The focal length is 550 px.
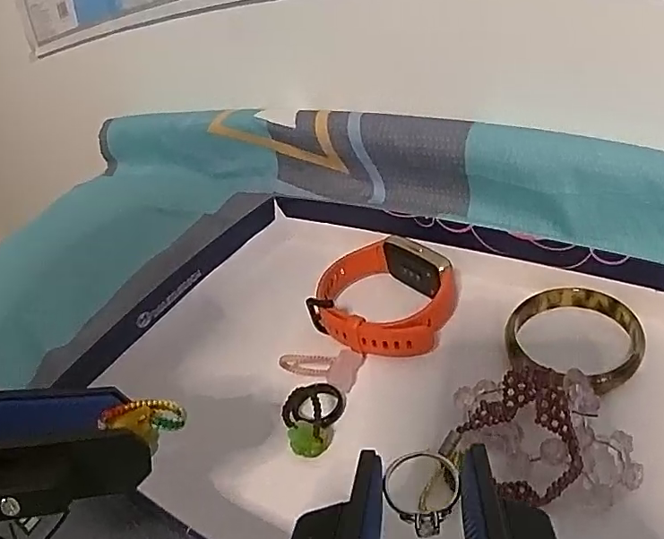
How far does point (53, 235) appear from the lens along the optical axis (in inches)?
17.80

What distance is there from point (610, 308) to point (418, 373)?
0.093 m

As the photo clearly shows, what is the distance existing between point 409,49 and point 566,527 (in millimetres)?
296

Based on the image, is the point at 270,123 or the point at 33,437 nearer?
the point at 33,437

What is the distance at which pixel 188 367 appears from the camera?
0.868 feet

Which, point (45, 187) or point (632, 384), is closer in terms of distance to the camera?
point (632, 384)

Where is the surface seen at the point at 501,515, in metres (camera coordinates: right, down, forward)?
(0.029, 0.043, 0.086)

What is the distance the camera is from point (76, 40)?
56.5cm

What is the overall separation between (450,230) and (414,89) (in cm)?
13.3

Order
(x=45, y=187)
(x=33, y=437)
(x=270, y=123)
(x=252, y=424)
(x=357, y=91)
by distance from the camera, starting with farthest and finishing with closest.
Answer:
(x=45, y=187), (x=270, y=123), (x=357, y=91), (x=252, y=424), (x=33, y=437)

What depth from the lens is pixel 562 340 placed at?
223 millimetres

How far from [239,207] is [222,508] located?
0.242 meters

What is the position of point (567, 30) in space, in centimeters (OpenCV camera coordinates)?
(12.6, -13.8, 26.8)

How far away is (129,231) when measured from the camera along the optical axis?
0.413 m

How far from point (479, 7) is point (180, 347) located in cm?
25.5

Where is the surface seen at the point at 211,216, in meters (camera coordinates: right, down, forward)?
(-0.088, -0.039, 0.393)

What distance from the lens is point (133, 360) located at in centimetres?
25.9

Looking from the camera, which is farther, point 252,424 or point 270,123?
point 270,123

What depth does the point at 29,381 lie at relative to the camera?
0.946ft

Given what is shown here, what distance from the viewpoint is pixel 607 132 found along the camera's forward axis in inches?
11.20

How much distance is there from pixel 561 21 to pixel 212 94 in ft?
1.023

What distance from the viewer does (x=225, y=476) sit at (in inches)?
8.11

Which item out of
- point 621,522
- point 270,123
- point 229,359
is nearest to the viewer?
point 621,522
